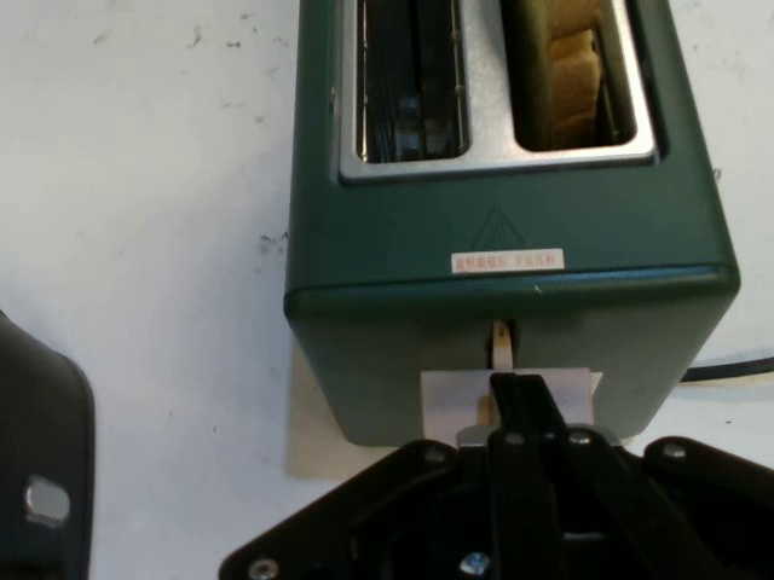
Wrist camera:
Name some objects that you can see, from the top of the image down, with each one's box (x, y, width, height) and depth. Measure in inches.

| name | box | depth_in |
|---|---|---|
| green toaster | [284, 0, 456, 446] | 8.3 |
| bread slice | [504, 0, 97, 151] | 8.9 |
| black plastic part | [0, 315, 94, 265] | 13.1 |

